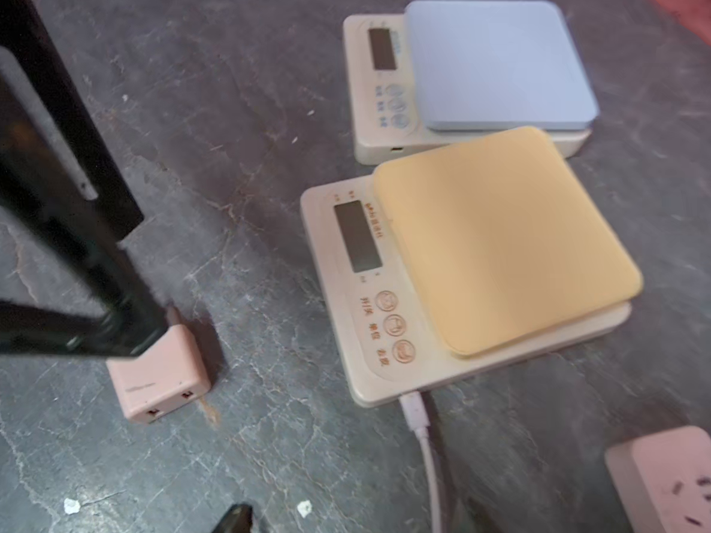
If the gripper were lined up over the pink power strip at (675, 508) but meant to reach the plug at (415, 414), which way should it shift in the image, left or right? Left
In a mirror-image copy of this picture, where would the pink power strip at (675, 508) be relative to the plug at (415, 414): right or left? Left
